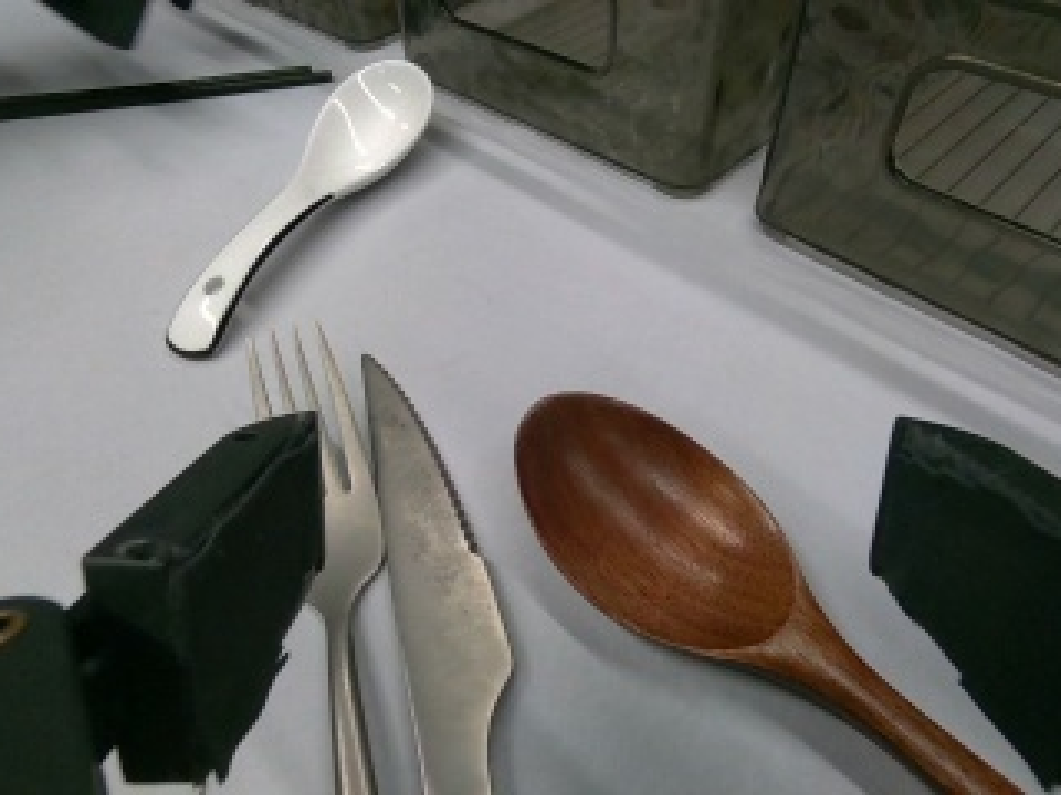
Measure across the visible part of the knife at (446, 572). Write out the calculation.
Physical size ≈ 1.9 cm
Edges: (393, 581), (484, 566)
Size in pixels = √((484 - 393)² + (581 - 566)²) = 92 px
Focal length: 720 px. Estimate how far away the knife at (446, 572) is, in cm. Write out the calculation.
Depth = focal length · physical size / size in pixels = 720 · 1.9 / 92 = 14.9 cm
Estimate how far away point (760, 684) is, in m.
0.133
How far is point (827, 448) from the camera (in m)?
0.167
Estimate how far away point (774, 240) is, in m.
0.217
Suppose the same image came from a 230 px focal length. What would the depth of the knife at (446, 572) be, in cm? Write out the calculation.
Depth = focal length · physical size / size in pixels = 230 · 1.9 / 92 = 4.8 cm
